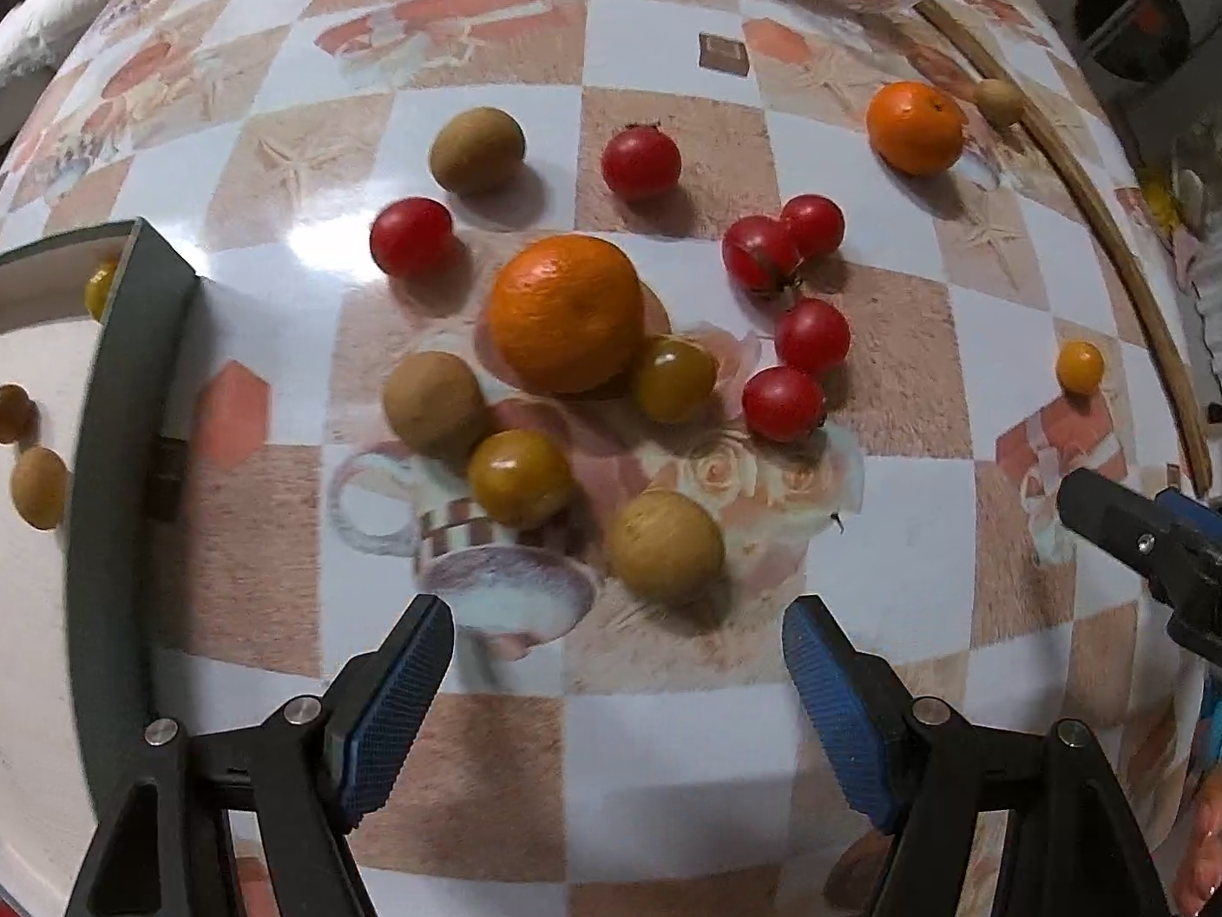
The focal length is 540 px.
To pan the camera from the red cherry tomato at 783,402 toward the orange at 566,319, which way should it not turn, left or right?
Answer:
Right
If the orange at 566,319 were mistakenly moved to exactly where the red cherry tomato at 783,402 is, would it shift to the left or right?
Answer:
Right
